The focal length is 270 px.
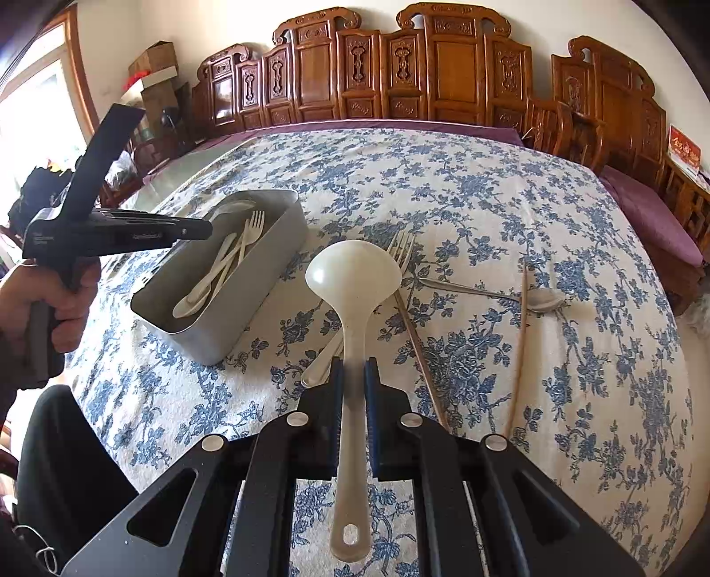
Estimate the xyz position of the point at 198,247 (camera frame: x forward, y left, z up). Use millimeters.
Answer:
(294, 191, 63)

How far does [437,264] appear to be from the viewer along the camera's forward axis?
266mm

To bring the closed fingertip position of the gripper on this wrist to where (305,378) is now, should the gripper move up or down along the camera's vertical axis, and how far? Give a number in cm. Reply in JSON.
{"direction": "down", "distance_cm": 2.4}

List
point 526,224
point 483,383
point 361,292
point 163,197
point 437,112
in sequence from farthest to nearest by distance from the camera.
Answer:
1. point 437,112
2. point 163,197
3. point 526,224
4. point 483,383
5. point 361,292

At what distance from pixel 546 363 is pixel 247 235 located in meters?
0.357

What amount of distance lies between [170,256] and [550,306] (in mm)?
397

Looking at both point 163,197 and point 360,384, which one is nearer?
point 360,384

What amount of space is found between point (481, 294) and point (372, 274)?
141 millimetres

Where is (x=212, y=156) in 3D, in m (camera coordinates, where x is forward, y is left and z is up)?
(0.692, 0.441, 0.448)

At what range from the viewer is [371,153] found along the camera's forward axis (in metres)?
0.482

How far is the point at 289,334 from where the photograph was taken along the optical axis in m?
0.233

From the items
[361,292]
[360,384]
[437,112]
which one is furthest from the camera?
[437,112]

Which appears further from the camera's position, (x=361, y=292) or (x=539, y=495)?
(x=361, y=292)

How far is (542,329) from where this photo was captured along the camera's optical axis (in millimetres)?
200

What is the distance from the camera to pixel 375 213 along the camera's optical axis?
1.105 ft

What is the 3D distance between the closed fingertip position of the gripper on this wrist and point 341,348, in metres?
0.088

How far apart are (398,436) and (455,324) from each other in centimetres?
16.2

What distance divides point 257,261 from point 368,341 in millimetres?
124

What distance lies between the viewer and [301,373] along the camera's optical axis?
0.680ft

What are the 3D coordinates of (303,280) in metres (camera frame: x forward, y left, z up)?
(0.274, 0.050, 0.019)

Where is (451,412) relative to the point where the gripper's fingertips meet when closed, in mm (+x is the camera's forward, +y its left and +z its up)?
(43, -68, -43)

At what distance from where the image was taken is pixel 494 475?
53mm

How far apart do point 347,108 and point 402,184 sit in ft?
3.557

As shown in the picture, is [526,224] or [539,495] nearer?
[539,495]

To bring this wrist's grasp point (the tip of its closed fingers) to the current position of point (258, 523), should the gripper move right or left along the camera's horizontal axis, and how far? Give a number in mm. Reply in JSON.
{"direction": "left", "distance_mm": 21}

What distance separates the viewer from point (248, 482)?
0.170 feet

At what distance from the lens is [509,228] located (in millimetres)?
293
